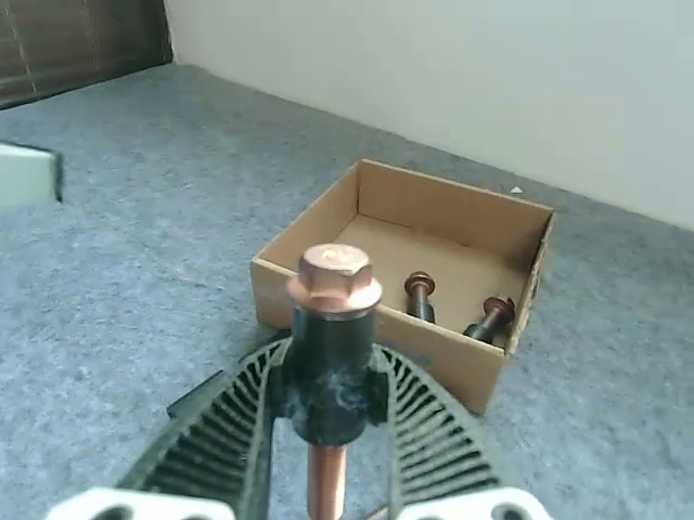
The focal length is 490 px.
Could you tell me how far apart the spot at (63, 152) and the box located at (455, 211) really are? Best guess: 40.6 cm.
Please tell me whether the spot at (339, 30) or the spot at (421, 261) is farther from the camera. Looks like the spot at (339, 30).
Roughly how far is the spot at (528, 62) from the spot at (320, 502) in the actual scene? Somewhere around 40.8 cm.
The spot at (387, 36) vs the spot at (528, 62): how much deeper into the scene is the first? I'd say 7.0 cm.
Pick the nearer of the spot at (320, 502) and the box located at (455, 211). The spot at (320, 502) is closer.
